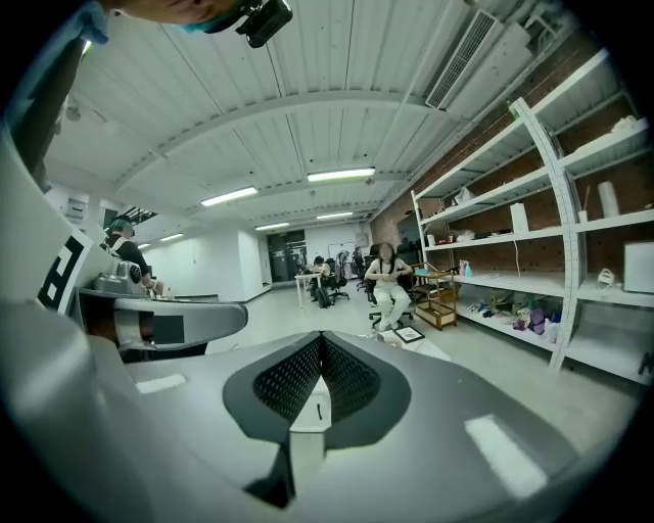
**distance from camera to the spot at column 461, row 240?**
Roughly 166 centimeters.

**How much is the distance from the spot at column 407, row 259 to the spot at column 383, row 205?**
Roughly 243 centimeters.

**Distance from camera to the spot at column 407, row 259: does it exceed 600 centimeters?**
Nope.

